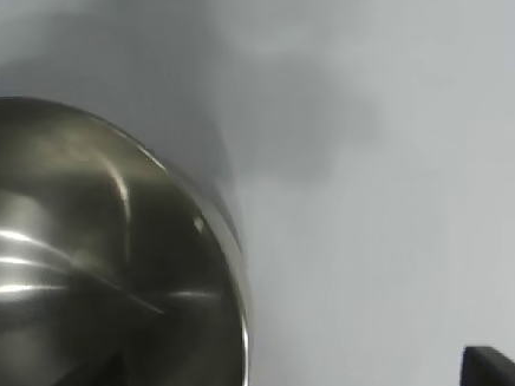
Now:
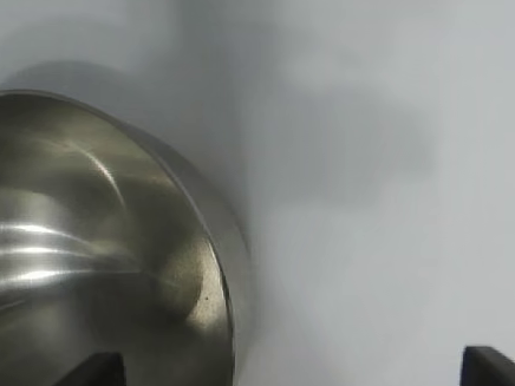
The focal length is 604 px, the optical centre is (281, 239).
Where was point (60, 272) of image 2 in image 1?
[32, 286]
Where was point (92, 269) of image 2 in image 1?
[67, 286]
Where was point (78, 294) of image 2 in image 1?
[48, 313]
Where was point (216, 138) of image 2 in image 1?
[227, 164]
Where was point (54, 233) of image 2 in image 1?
[31, 242]
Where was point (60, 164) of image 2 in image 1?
[50, 171]
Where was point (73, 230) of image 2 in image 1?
[53, 241]
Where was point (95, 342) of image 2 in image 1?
[63, 366]
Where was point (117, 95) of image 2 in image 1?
[120, 102]
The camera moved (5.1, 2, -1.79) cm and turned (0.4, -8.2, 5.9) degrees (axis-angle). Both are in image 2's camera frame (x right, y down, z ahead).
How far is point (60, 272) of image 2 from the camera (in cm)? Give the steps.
Match in image 1: (32, 286)
Lens distortion: small
Corrected for the turn = (32, 286) rotated by (-0.4, 8.2, -5.9) degrees = (134, 308)
Disparity in x = 134 - 60 = 74 px
Pixels from centre = 134 - 281 = -147 px
Depth = (focal length * move right - pixels from centre * move ahead) / disparity = (604 * 5.1 - (-147) * (-1.79)) / 74 = (3080.4 - 263.13) / 74 = 2817.27 / 74 = 38.1 cm
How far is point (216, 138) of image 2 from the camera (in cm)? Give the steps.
Match in image 1: (227, 164)
Lens distortion: small
Corrected for the turn = (227, 164) rotated by (-0.4, 8.2, -5.9) degrees = (306, 170)
Disparity in x = 306 - 216 = 90 px
Pixels from centre = 306 - 281 = 25 px
Depth = (focal length * move right - pixels from centre * move ahead) / disparity = (604 * 5.1 - 25 * (-1.79)) / 90 = (3080.4 - (-44.75)) / 90 = 3125.15 / 90 = 34.7 cm
